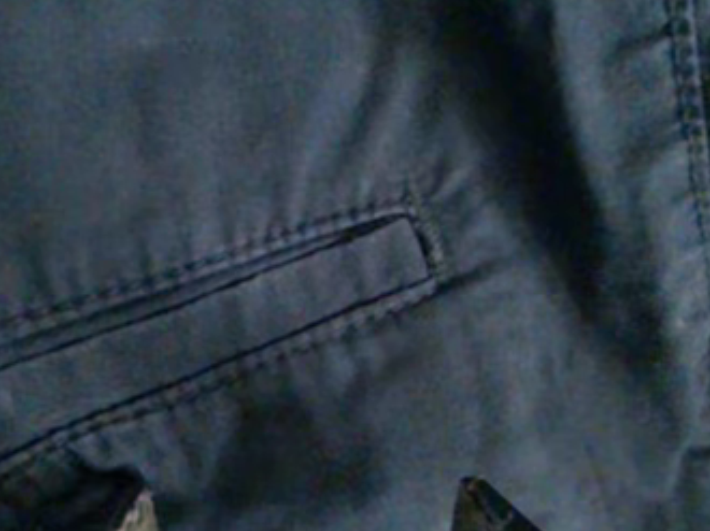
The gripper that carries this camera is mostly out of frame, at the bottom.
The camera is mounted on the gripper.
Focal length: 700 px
Determine whether the dark garment at (308, 201) is within 9.4 centimeters of the end-effector fingertips. Answer: Yes
